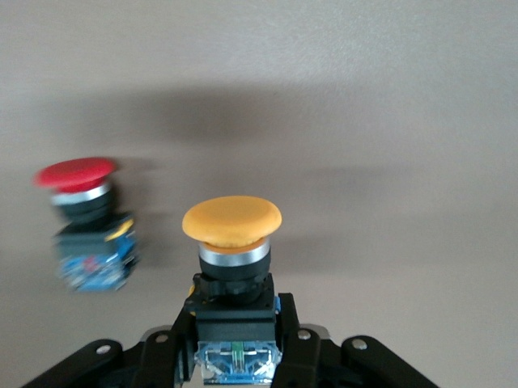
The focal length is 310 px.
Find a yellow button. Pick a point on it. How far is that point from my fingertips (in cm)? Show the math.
Where the fingertips would meet: pixel (240, 309), depth ~ 16.4 cm
Yellow button: pixel (235, 221), depth ~ 11.9 cm
Ahead = object depth - fingertip depth = 11.9 - 16.4 = -4.5 cm
Right of the fingertips ~ 0.1 cm
Down from the fingertips ~ -5.0 cm
Total distance = sqrt(ahead**2 + right**2 + down**2) = sqrt((-4.5)**2 + 0.1**2 + (-5.0)**2) = 6.7 cm
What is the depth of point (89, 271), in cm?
18.9
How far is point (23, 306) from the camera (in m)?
0.23
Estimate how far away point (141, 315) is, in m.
0.23
